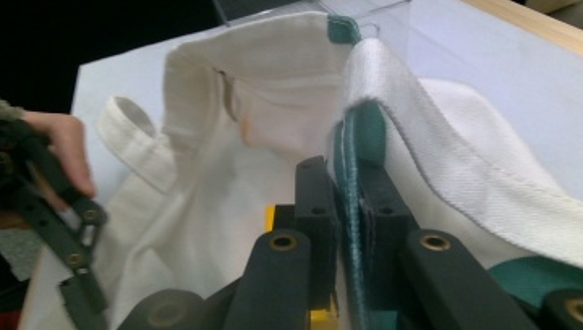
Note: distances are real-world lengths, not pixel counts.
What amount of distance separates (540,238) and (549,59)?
327 millimetres

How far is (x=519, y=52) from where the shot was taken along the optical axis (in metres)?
0.345

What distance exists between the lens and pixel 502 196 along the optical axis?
3.71 inches

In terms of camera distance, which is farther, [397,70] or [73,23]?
[73,23]

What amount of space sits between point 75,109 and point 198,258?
309 mm

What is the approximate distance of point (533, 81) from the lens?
0.309 m

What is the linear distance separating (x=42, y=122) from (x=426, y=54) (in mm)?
345

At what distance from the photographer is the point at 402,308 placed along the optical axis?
69mm

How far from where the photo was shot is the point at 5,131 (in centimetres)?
18.6

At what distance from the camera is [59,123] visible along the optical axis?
21.8 cm

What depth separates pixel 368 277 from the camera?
0.245ft

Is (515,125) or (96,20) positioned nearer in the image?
(515,125)

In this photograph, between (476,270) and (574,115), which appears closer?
(476,270)

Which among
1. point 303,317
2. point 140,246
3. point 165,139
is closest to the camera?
point 303,317

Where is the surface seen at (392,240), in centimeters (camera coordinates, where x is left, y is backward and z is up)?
(-2.1, -7.3, -1.6)

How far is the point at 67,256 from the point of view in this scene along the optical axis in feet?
0.591

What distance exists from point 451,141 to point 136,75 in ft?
1.430

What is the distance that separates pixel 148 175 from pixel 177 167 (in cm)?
2.1

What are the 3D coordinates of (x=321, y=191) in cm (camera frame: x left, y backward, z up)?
(-0.7, -8.5, -0.6)

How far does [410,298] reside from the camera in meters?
0.066

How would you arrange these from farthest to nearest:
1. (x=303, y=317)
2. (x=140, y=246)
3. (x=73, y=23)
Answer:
(x=73, y=23) > (x=140, y=246) > (x=303, y=317)

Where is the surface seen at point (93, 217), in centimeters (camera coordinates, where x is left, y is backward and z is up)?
(10.6, -19.2, -2.8)

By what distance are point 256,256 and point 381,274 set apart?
1.08 inches
